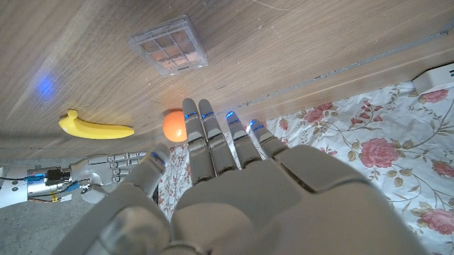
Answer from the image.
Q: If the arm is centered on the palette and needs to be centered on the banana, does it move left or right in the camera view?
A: Left
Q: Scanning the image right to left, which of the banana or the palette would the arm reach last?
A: The banana
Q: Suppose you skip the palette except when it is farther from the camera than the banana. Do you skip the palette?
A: Yes
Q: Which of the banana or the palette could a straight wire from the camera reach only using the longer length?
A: The banana
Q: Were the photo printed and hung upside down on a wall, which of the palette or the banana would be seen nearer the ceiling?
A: The banana
